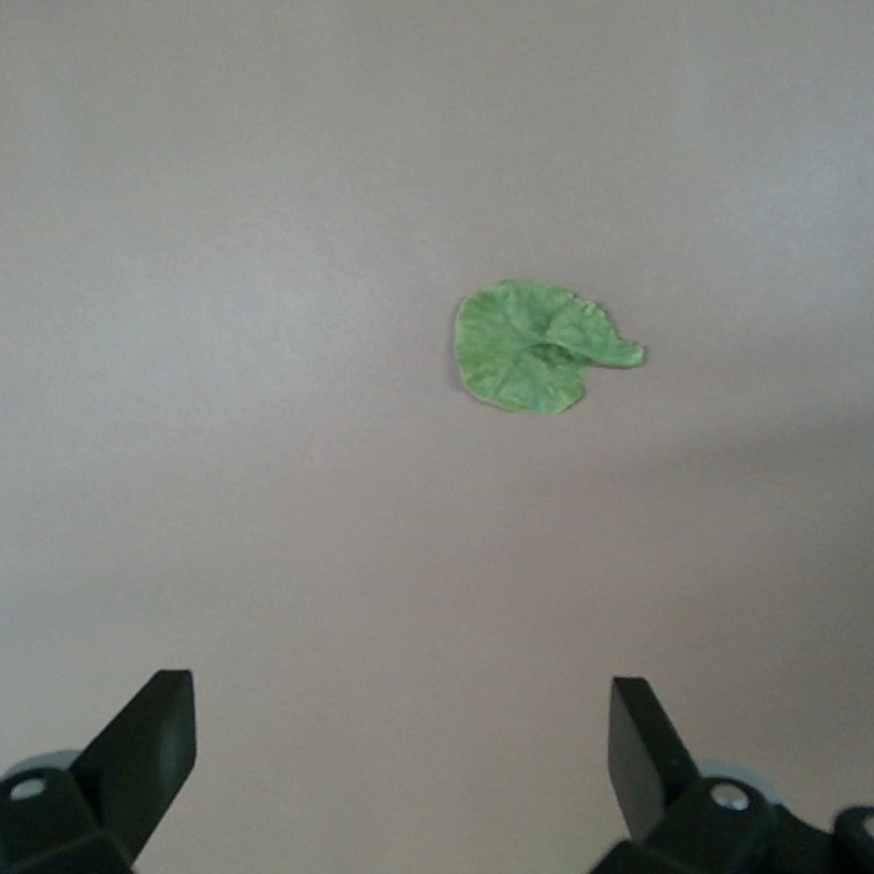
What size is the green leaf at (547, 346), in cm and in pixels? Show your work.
True size ≈ 14.7 cm
Opposite edges: (456, 346), (640, 346)
Size in the image = 640 - 456 = 184 px
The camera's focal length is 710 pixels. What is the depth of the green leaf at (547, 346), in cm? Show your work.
Distance = focal length × true size / size in the image = 710 × 14.7 / 184 = 56.7 cm
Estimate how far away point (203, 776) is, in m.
0.66
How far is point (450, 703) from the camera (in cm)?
62.4
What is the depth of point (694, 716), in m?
0.60
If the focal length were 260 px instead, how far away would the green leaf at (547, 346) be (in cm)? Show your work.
Distance = focal length × true size / size in the image = 260 × 14.7 / 184 = 20.8 cm
